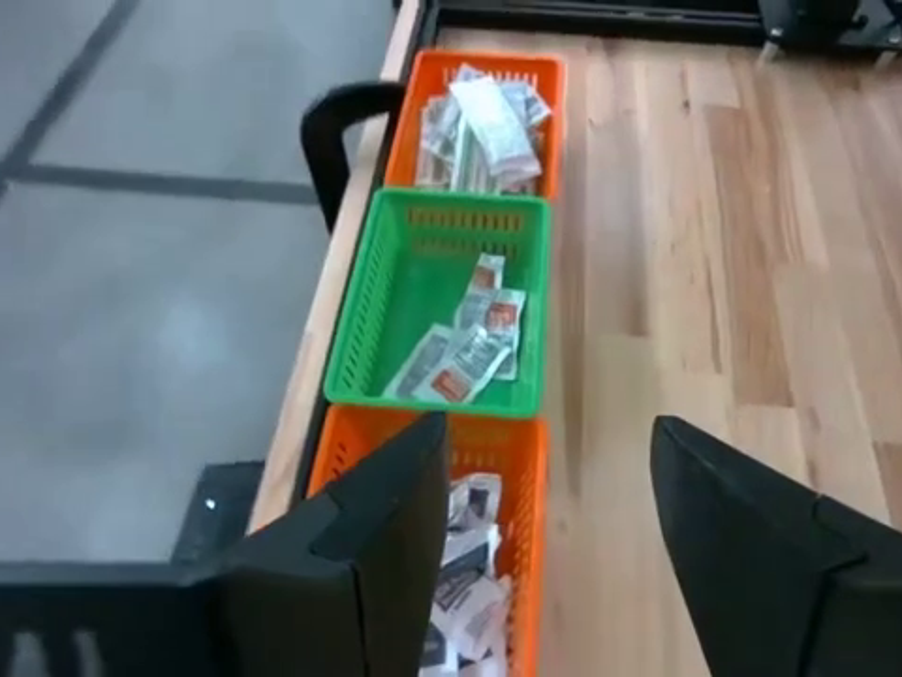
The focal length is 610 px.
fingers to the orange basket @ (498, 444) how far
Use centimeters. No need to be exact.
22 centimeters
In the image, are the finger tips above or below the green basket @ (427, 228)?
below
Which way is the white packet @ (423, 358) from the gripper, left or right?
left
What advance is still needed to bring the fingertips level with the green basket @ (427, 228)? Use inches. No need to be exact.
12 inches
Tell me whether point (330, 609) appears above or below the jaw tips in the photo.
below
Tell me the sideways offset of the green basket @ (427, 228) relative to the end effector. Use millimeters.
left 66 millimeters
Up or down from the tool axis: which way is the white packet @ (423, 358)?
down
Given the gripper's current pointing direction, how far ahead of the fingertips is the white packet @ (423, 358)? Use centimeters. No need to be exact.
26 centimeters
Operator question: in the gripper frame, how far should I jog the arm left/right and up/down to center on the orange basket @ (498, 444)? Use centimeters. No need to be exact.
left 2 centimeters, then down 11 centimeters
